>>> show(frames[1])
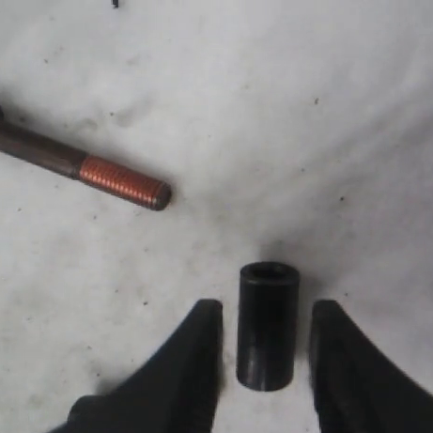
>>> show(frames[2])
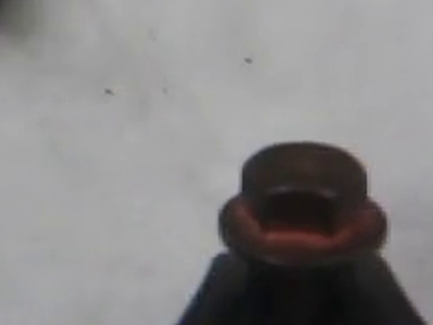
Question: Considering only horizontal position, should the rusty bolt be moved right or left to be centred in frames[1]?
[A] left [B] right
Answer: B

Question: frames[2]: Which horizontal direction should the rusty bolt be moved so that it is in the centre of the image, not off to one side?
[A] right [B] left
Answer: B

